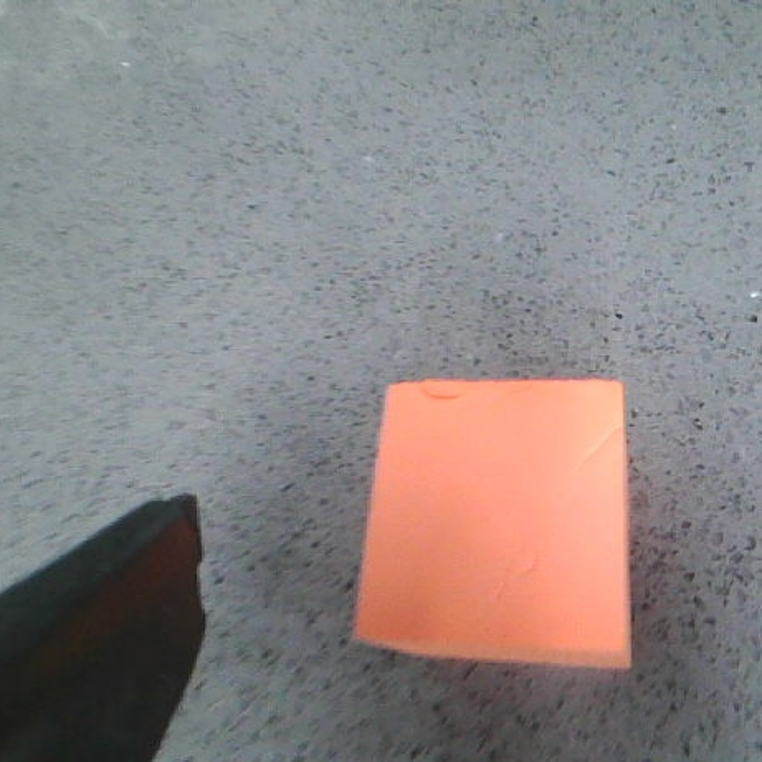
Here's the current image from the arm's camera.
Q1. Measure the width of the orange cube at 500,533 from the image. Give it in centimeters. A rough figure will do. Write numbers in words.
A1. Six centimetres

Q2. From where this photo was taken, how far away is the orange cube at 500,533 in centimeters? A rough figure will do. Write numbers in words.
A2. Eighteen centimetres

